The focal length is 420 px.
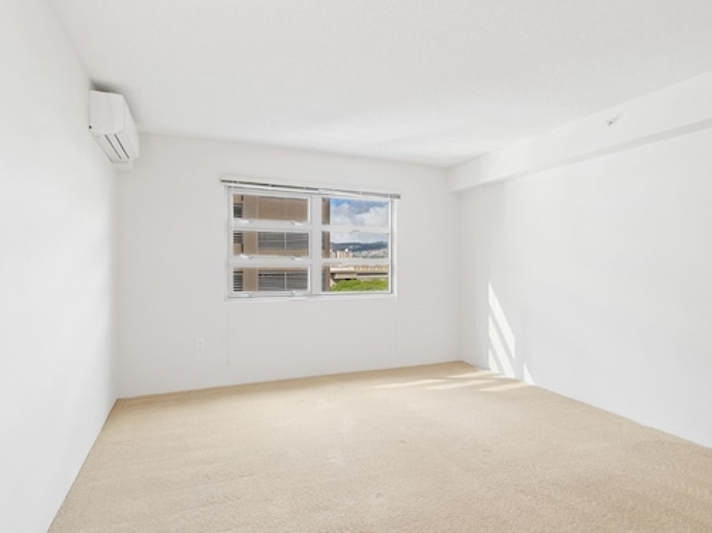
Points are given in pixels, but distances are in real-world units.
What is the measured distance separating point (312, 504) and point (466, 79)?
273 cm

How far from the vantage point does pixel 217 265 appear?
4.15 meters

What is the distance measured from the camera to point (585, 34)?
87.7 inches

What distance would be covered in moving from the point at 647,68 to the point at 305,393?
3621 mm

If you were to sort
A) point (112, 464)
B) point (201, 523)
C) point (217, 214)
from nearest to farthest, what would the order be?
1. point (201, 523)
2. point (112, 464)
3. point (217, 214)

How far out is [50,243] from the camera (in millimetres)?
1957

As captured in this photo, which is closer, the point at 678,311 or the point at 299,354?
the point at 678,311

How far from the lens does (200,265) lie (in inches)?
161

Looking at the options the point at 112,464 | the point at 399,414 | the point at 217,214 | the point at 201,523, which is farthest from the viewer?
the point at 217,214

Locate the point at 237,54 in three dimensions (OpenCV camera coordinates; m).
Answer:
(-0.70, -1.26, 2.47)

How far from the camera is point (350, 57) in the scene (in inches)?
98.2

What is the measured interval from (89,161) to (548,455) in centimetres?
352

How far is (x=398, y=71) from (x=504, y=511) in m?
2.58

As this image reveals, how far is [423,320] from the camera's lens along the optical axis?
5089mm

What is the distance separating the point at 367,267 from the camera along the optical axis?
16.3ft

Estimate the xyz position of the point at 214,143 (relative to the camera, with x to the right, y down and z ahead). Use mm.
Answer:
(-1411, -1228, 4152)

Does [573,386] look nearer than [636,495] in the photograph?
No

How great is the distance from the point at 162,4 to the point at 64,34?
67cm

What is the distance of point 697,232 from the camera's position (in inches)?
112

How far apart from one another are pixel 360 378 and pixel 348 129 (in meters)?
2.55

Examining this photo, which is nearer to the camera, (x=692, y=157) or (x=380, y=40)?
(x=380, y=40)

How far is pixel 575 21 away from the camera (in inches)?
83.0

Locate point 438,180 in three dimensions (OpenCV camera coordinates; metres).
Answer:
(1.02, -1.07, 5.16)
